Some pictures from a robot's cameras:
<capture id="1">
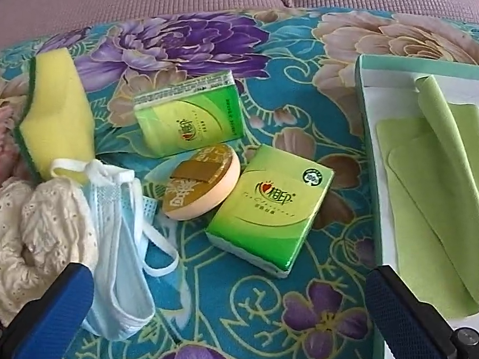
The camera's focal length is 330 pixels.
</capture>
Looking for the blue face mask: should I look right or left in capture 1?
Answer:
Left.
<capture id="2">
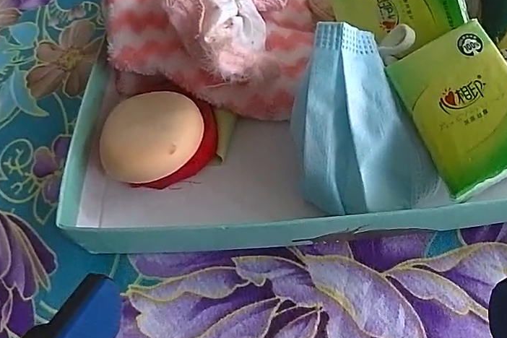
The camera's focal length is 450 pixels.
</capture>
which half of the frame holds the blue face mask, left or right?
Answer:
Right.
